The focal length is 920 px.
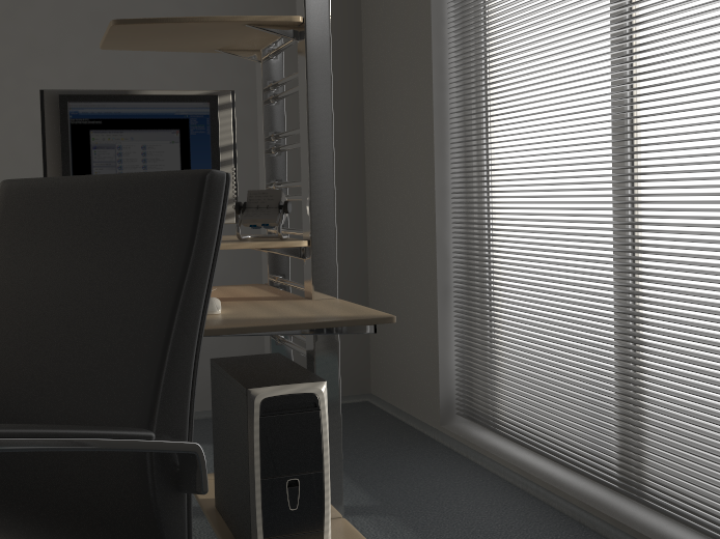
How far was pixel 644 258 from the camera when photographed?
2.58 meters

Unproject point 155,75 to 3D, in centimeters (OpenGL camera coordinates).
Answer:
(-91, 87, -408)

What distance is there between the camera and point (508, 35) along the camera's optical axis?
3453 millimetres

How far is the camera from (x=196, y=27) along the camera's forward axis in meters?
2.41

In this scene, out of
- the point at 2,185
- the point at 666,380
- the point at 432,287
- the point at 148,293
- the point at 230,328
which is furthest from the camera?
the point at 432,287

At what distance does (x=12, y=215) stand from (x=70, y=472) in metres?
0.44

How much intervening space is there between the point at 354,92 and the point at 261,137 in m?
1.63

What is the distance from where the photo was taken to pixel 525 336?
3465 mm

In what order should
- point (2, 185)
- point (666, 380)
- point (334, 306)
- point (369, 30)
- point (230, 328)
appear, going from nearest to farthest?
point (2, 185)
point (230, 328)
point (334, 306)
point (666, 380)
point (369, 30)

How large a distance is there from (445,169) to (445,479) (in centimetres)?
124

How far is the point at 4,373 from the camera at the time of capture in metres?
1.37

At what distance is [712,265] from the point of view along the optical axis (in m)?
2.32

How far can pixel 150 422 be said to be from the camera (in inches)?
46.3

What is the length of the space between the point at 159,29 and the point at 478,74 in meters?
1.59

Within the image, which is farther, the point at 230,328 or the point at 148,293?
the point at 230,328

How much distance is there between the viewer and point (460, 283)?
3677mm

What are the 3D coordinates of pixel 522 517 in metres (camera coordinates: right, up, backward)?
(0.50, -0.76, -2.86)

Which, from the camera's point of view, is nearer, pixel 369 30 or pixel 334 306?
pixel 334 306

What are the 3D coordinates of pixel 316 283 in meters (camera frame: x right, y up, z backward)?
(-0.11, -0.04, -2.44)

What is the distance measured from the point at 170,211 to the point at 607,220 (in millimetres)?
1981

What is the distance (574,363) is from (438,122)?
1.22 m

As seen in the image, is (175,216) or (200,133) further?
(200,133)

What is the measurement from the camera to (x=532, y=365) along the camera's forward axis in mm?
3184
